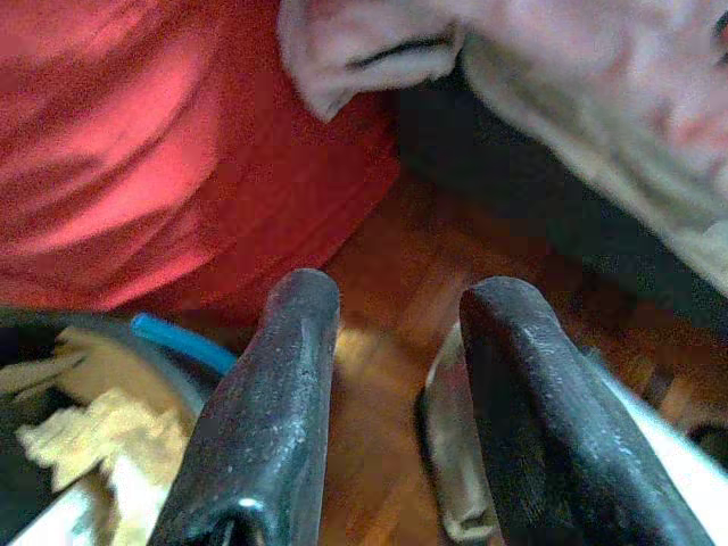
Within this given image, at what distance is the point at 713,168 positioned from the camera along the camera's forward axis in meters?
0.228

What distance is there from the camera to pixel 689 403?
20.51 inches

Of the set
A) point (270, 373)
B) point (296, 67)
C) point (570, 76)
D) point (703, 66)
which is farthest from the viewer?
point (296, 67)

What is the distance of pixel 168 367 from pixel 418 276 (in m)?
0.344

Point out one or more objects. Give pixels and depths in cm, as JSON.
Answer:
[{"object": "wooden floor", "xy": [443, 240], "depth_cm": 57.5}]

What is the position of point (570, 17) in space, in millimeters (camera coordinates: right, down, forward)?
(100, -123, 219)

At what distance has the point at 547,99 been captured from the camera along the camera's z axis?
30.9 centimetres

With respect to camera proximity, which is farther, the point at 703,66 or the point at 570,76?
the point at 570,76

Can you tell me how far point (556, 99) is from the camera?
301 mm

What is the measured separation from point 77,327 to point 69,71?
0.686ft

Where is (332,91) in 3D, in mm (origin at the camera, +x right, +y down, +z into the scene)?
(-24, -138, 350)

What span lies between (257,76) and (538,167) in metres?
0.241

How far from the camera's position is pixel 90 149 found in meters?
0.205

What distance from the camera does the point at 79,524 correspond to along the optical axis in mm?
410

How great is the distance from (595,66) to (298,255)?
0.333m

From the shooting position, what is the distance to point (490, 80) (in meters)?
0.332

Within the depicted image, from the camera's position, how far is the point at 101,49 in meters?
0.175

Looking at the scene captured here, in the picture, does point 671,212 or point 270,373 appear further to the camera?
point 671,212
